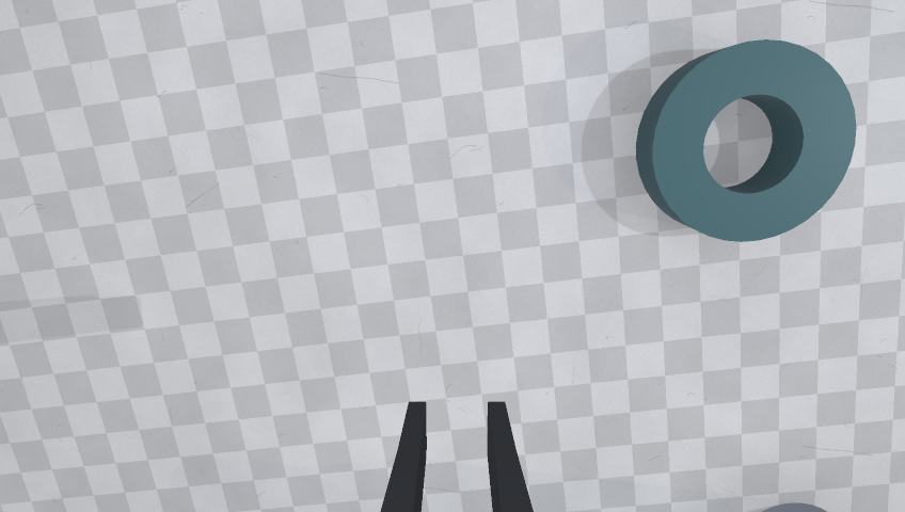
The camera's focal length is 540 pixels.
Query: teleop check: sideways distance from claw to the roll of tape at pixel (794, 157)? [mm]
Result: right by 113
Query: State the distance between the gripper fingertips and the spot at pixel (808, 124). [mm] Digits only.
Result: 155
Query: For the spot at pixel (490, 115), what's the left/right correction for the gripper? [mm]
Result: right by 12
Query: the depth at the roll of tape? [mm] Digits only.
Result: 180
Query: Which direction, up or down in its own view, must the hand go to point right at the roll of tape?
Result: up
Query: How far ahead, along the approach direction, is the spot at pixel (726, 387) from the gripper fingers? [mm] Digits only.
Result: 108
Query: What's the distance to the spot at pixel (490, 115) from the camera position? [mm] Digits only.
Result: 197
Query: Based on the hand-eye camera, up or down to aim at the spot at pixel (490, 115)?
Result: up
